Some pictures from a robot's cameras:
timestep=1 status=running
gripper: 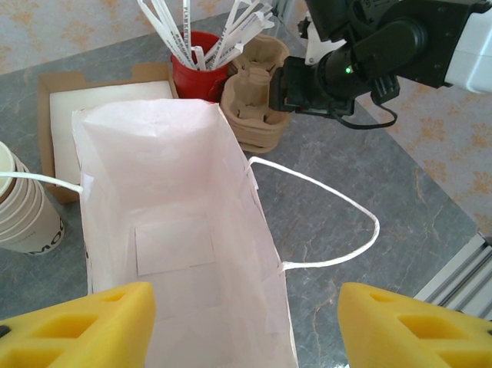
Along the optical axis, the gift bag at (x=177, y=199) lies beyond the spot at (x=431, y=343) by 0.342 metres.
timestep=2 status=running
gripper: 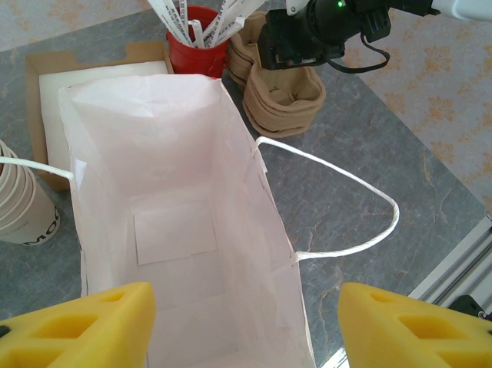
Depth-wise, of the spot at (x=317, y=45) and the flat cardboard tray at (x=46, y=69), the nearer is the spot at (x=317, y=45).
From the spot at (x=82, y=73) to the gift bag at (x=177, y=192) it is 0.276 metres.
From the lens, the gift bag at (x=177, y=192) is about 0.411 metres away.
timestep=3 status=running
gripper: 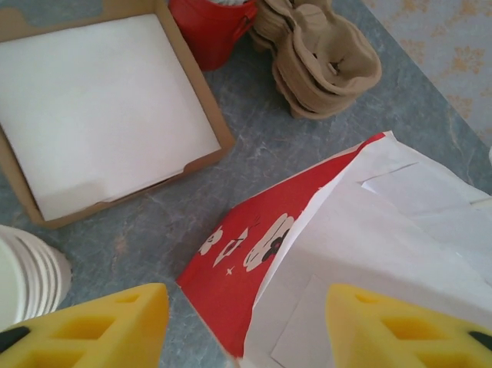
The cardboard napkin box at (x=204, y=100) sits 0.356 metres from the camera.
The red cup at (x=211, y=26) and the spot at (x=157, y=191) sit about 0.192 metres from each other.
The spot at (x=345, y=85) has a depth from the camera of 0.347 metres.
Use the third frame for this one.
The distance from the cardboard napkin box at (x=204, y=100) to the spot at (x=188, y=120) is 0.030 metres.
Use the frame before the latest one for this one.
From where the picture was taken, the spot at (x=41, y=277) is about 0.379 metres away.
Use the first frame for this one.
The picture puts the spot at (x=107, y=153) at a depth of 0.265 metres.
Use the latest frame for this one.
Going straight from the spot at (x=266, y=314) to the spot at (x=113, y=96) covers 0.307 metres.
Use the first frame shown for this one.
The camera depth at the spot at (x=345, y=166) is 0.569 metres.
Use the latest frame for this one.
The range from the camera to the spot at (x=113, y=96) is 0.338 metres.
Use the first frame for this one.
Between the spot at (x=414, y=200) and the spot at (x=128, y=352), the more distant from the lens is the spot at (x=414, y=200).
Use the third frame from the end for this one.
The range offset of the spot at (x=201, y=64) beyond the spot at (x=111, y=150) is 0.179 metres.
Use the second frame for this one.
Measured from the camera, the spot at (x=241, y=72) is 0.490 metres away.
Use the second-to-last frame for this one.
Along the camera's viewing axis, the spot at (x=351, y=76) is 0.624 metres out.
